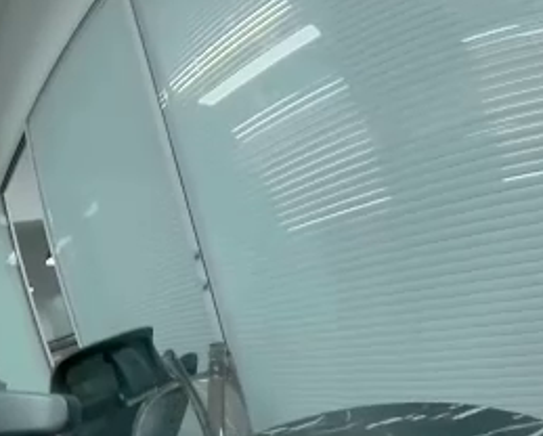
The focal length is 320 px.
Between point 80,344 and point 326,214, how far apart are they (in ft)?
5.055

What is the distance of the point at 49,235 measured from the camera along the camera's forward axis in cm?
159.5

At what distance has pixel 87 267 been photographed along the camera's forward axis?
1.357m

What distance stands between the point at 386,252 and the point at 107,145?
108.6cm

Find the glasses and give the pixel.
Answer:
[168, 420]

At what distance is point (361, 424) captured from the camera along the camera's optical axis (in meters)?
0.559

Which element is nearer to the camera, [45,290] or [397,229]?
[397,229]

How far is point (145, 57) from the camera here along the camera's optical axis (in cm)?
107.7

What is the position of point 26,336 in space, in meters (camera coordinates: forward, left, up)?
(1.885, 1.909, -0.794)

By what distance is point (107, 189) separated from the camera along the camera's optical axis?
121.8cm

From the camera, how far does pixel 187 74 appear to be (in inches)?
38.52

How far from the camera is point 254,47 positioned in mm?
857

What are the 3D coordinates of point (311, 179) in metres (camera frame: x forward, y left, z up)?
(0.783, -0.092, 0.091)

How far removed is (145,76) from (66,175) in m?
0.721

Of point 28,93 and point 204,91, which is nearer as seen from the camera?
point 204,91

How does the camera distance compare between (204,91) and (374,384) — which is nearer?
(374,384)

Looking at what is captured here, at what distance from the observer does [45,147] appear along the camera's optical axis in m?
1.567

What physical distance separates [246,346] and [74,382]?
0.497 meters
